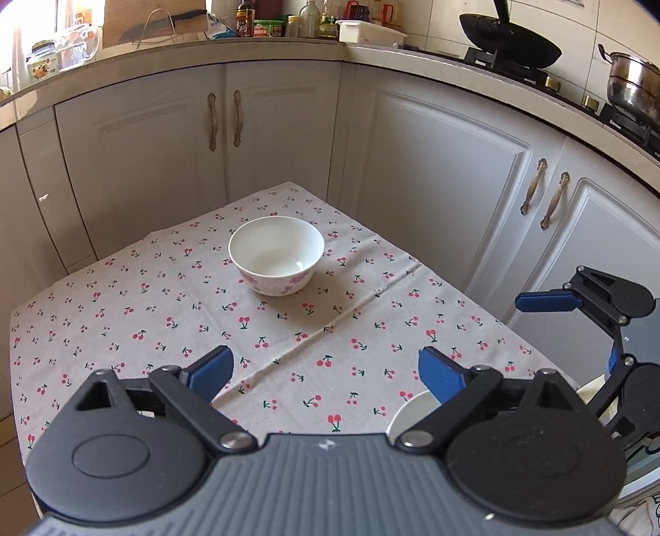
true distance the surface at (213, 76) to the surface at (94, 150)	30.2 centimeters
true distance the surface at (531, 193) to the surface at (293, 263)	54.0 centimeters
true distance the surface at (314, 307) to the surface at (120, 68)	53.9 centimeters
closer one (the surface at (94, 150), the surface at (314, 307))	the surface at (314, 307)
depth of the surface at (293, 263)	40.7 centimeters
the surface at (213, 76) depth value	54.2 centimeters
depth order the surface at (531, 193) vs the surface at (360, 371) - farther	the surface at (531, 193)
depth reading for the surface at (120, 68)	35.7 centimeters
